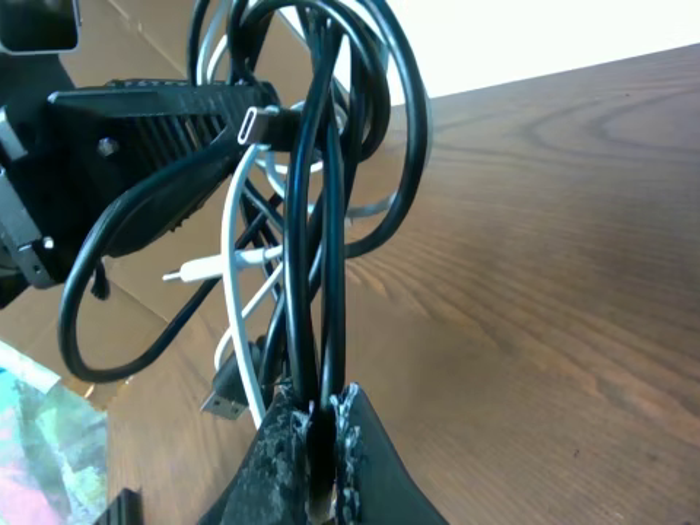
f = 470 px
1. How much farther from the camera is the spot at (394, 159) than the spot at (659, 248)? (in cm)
39.5 cm
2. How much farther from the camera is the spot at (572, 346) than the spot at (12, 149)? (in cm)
18.5 cm
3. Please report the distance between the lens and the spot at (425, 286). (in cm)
48.9 cm
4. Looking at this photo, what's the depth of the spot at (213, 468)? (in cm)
52.0 cm
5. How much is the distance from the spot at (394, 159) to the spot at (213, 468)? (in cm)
50.1 cm
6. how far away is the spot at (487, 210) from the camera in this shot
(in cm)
50.5 cm
